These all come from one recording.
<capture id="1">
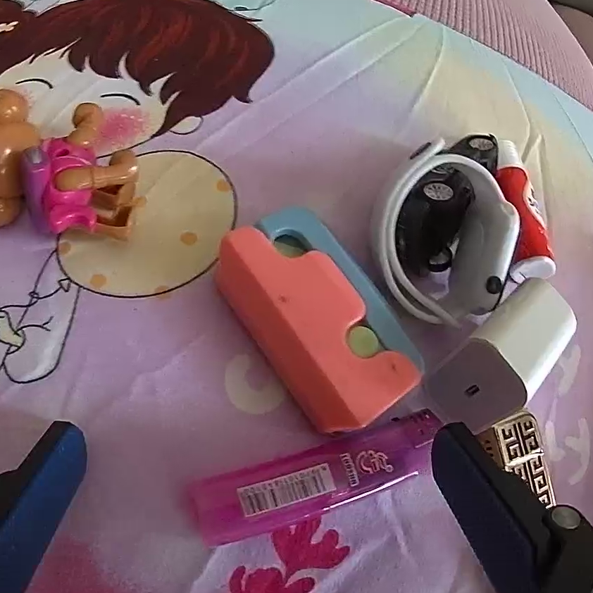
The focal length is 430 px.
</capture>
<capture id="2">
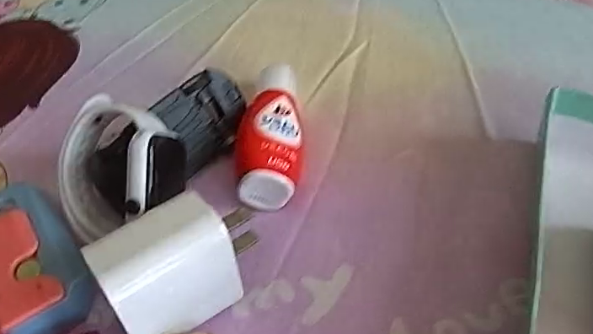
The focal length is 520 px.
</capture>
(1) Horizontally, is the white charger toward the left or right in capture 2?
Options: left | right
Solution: left
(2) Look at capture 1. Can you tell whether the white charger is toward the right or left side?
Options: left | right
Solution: right
